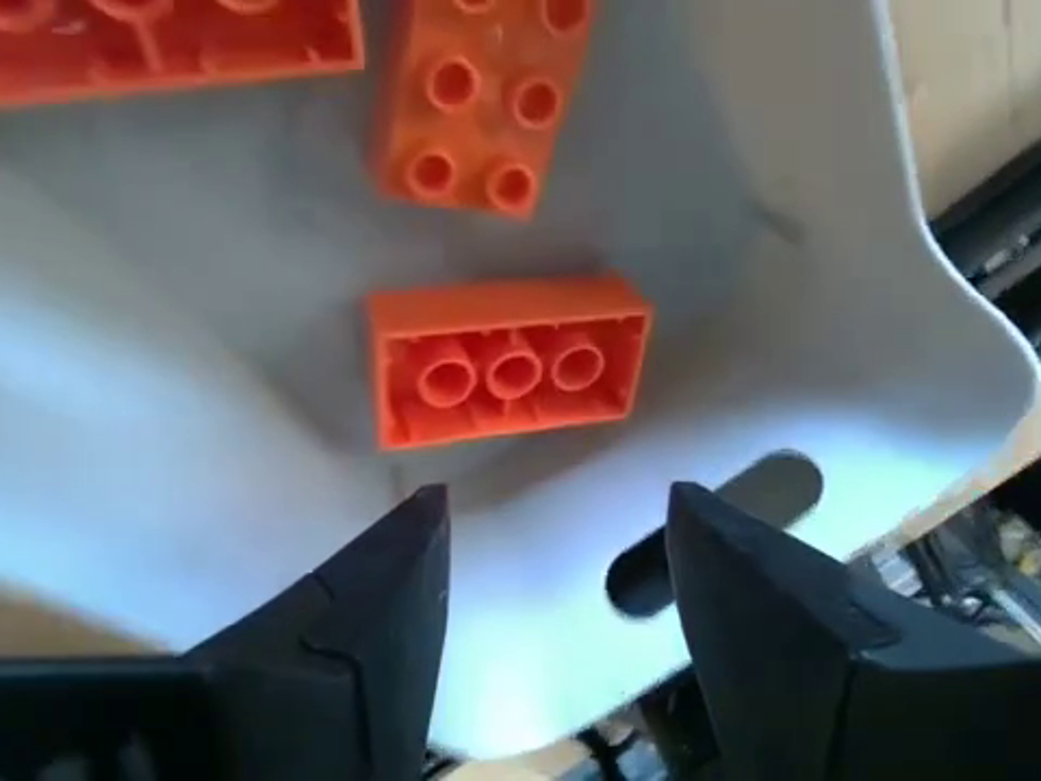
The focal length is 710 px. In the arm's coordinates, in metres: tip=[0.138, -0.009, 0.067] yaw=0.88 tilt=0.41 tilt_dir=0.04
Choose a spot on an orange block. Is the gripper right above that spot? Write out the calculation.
Orange block: at (502, 356)
Going straight down, the gripper lands at: (469, 307)
Offset right in the image ~ 0.005 m
Offset up in the image ~ -0.010 m
Image right, in the arm's axes = (cos(yaw), sin(yaw)) = (cos(0.88), sin(0.88)) = (0.637, 0.771)
Image up, in the arm's axes = (-sin(yaw), cos(yaw)) = (-0.771, 0.637)
Move = offset right * image right + offset up * image up = 0.005 * (0.637, 0.771) + (-0.010) * (-0.771, 0.637) = (0.011, -0.003) m
Goal = tip + move = (0.138, -0.009) + (0.011, -0.003) = (0.149, -0.012) m
Length of the move = sqrt(0.011**2 + (-0.003)**2) = 0.011 m
Lined up (within 0.02 m)? 0.011 < 0.02, so yes
